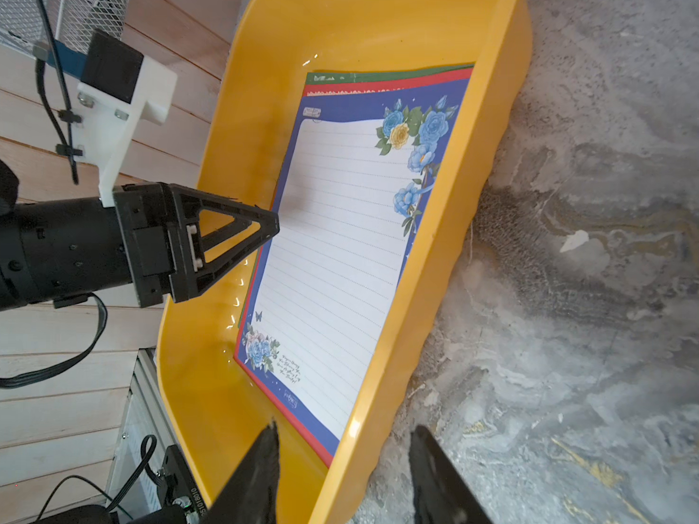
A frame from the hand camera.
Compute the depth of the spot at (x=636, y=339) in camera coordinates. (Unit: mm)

135 mm

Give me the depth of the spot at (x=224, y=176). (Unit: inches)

11.7 in

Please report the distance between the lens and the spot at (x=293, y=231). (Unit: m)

0.290 m

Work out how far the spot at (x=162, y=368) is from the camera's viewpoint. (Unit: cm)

29.7 cm

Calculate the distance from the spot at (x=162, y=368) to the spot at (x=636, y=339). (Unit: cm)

34.5 cm

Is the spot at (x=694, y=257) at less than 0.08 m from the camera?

no

